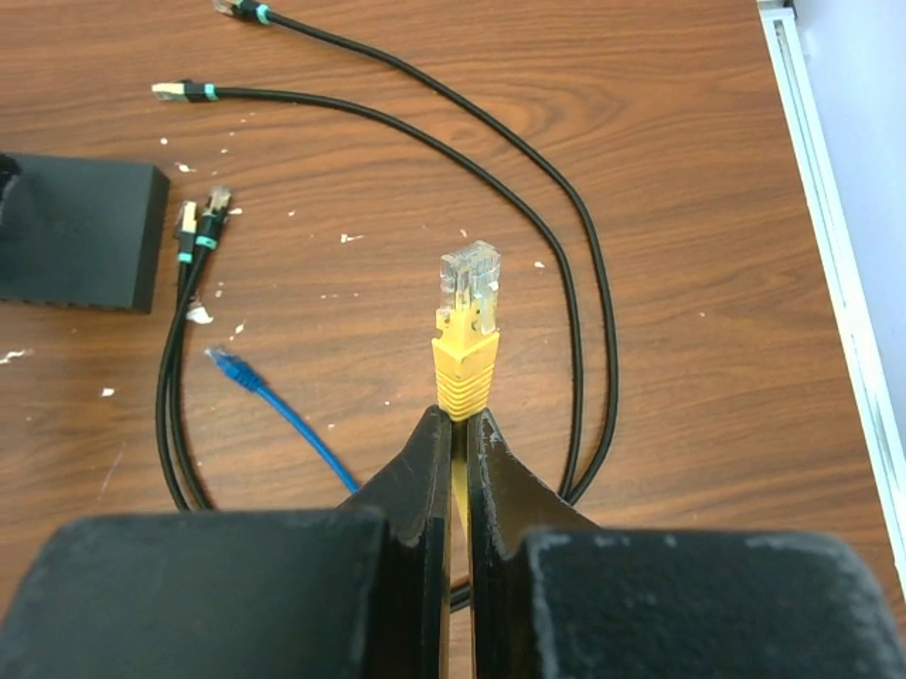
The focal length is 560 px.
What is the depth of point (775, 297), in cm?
41.2
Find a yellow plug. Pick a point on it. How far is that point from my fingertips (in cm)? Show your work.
Where the fingertips would meet: pixel (458, 415), depth ≈ 14.9 cm
Yellow plug: pixel (470, 272), depth ≈ 10.9 cm
Ahead = object depth - fingertip depth = 10.9 - 14.9 = -4.0 cm
Right of the fingertips ≈ 0.3 cm
Down from the fingertips ≈ -3.3 cm
Distance = √(ahead² + right² + down²) = √((-4.0)² + 0.3² + (-3.3)²) = 5.2 cm
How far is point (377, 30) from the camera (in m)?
0.425
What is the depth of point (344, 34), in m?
0.424
